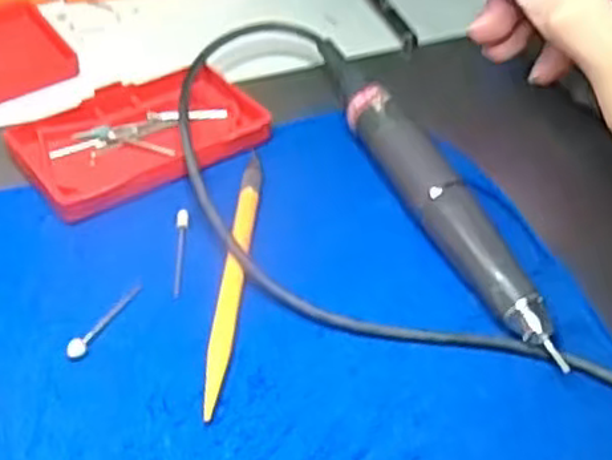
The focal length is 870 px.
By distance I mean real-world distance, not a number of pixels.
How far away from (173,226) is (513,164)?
19.8 centimetres

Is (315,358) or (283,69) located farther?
(283,69)

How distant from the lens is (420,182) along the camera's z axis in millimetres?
382

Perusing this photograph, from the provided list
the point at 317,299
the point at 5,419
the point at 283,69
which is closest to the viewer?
the point at 5,419

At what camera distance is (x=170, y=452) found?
0.305 m

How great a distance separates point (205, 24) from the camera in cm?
48.9

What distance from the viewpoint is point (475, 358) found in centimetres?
33.9

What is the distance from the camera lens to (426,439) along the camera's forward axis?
0.317 meters

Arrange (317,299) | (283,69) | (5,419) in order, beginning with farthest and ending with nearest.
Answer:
1. (283,69)
2. (317,299)
3. (5,419)

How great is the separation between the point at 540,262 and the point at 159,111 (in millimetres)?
197

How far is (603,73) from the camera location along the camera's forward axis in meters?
0.258

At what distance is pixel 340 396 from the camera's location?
0.327 meters

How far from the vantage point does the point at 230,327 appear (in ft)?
1.111

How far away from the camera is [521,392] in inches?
13.03

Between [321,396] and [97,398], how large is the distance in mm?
82

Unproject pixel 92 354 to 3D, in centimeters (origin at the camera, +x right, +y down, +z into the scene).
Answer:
(-8.0, 4.7, 33.0)

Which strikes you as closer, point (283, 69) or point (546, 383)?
point (546, 383)

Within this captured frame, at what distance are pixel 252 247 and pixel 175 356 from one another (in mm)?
62

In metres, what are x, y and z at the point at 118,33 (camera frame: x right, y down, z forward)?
(-0.103, -0.108, 0.482)

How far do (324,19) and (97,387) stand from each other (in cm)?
27.6

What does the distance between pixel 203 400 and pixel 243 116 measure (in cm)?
16.4

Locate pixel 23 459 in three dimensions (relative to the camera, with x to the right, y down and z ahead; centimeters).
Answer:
(-9.6, 7.8, 30.0)

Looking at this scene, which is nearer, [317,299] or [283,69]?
[317,299]
